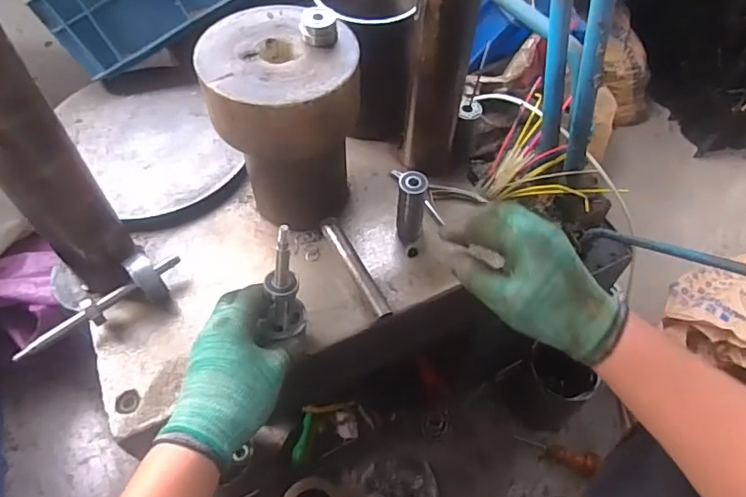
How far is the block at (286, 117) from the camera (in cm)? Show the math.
Opposite edges: (275, 4), (275, 225)
Real span ≈ 23.6 cm
Apparent span = 225 - 4 = 221 px
Focal length ≈ 530 px
Distance from the camera = focal length × real span / apparent span = 530 × 23.6 / 221 = 56.6 cm
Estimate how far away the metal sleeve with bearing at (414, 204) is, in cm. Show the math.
Opposite edges: (413, 171), (409, 247)
Real span ≈ 8.8 cm
Apparent span = √((413 - 409)² + (247 - 171)²) = 76 px
Distance from the camera = focal length × real span / apparent span = 530 × 8.8 / 76 = 61.4 cm
